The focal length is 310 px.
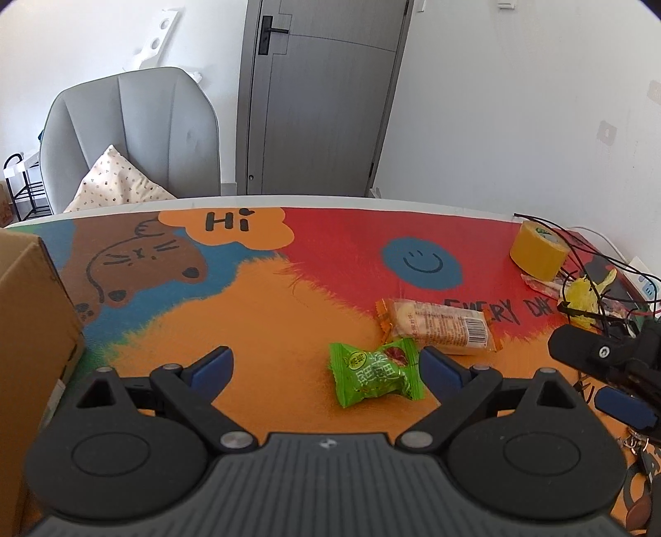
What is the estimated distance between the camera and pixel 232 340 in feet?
0.701

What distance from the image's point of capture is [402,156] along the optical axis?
1.517 metres

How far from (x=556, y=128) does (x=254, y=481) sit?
94.8 centimetres

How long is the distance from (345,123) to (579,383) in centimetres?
175.0

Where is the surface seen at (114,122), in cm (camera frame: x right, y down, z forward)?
(-52.0, -37.7, 54.9)

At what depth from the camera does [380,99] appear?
5.122ft

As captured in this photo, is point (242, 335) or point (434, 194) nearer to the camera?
point (242, 335)

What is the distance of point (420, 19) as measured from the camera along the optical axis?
1131mm

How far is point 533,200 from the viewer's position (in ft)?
2.374

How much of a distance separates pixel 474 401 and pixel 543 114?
939 mm

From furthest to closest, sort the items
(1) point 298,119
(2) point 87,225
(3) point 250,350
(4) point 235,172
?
1. (4) point 235,172
2. (1) point 298,119
3. (2) point 87,225
4. (3) point 250,350

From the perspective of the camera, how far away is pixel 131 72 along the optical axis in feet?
1.785

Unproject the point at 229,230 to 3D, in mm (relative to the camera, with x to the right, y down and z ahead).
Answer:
(-104, -50, 317)

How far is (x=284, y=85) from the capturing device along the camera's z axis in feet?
4.645

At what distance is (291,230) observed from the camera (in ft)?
1.082

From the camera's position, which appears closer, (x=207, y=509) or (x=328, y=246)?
(x=207, y=509)

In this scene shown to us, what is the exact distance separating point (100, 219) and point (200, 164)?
44.7cm

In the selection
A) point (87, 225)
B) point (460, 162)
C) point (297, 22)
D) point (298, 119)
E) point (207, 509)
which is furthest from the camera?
point (298, 119)

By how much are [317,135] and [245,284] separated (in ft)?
5.337

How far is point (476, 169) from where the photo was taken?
0.968 m

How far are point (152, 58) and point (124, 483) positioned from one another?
5.674ft

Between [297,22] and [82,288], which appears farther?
[297,22]

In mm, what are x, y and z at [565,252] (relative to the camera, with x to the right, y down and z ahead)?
(308, -32, 309)
